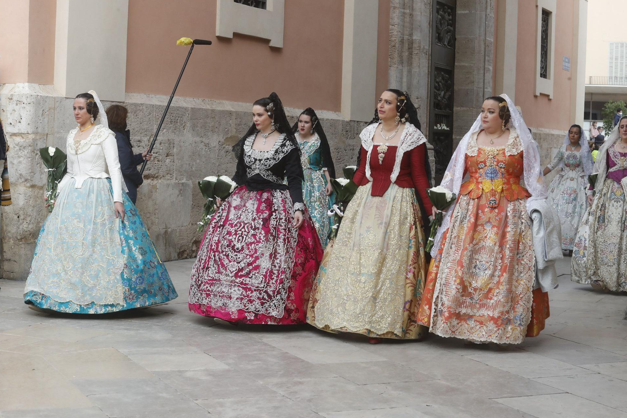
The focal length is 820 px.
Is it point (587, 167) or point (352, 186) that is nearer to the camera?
point (352, 186)

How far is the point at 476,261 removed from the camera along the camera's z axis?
18.5 feet

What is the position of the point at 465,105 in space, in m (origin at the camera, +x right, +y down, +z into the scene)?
(2.71, -1.85, 14.64)

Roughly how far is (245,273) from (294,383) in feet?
5.13

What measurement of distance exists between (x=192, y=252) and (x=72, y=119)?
2329 millimetres

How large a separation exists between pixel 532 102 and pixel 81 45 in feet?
36.2

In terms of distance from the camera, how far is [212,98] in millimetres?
9677

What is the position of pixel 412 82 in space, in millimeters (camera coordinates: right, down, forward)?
(1514, -1926, 12532)

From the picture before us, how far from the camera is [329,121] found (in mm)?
11234

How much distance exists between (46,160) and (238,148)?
5.31ft

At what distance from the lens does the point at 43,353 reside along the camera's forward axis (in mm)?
4947

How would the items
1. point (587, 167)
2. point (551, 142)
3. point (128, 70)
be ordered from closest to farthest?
point (128, 70) < point (587, 167) < point (551, 142)

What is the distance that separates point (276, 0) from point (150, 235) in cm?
349

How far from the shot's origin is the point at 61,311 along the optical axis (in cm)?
604

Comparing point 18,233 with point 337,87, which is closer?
point 18,233

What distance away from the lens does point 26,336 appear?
5.42m

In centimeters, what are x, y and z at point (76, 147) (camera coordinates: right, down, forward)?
(-183, -48, 635)

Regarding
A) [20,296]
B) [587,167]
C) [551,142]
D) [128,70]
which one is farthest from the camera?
[551,142]

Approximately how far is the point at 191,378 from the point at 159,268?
2005 mm

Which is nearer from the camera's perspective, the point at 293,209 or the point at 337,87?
the point at 293,209

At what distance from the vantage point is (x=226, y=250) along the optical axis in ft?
19.7

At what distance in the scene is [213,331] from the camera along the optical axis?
588cm

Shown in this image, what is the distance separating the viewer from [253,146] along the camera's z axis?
6315mm
